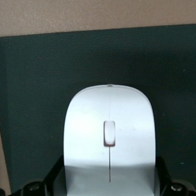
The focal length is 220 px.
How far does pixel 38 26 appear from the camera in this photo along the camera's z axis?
16.4 cm

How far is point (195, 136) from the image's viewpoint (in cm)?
16.6

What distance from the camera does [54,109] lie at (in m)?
0.175

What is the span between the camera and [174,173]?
0.175m

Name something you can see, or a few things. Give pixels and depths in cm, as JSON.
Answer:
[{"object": "white mouse", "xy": [110, 146], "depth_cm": 13.7}]

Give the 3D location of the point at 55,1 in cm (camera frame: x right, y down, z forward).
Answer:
(-3.0, -6.9, 15.8)

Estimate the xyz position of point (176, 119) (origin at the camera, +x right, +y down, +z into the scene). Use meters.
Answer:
(0.061, 0.016, 0.165)

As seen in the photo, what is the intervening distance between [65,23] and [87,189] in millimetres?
115

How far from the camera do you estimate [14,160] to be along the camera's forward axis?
0.189 metres

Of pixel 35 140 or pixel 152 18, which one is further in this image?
pixel 35 140

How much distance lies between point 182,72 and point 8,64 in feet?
0.425

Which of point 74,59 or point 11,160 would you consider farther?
point 11,160

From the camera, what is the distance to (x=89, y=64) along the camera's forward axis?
0.164m

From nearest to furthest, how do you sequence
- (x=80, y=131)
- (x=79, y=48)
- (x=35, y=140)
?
(x=80, y=131)
(x=79, y=48)
(x=35, y=140)

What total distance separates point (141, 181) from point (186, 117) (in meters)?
0.061

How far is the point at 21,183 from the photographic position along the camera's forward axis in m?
0.194

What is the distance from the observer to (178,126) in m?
0.166

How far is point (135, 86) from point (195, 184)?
0.097 m
